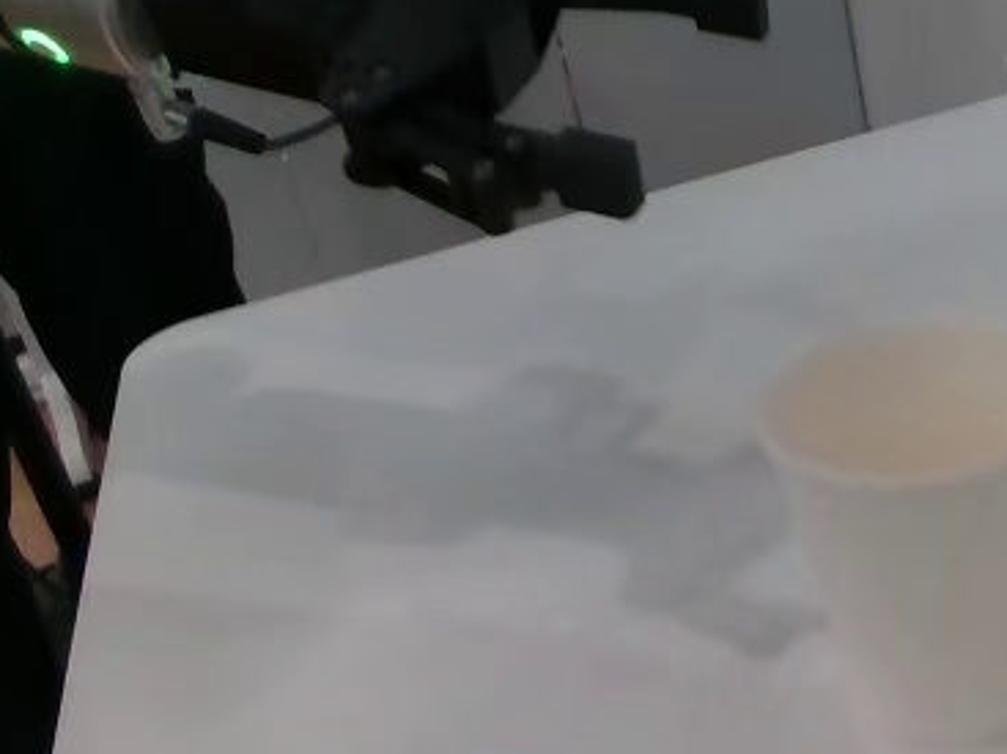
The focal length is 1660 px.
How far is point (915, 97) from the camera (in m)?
2.02
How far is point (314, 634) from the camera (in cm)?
48.9
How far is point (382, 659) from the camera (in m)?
0.47
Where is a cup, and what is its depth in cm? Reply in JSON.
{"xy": [923, 505], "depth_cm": 36.0}
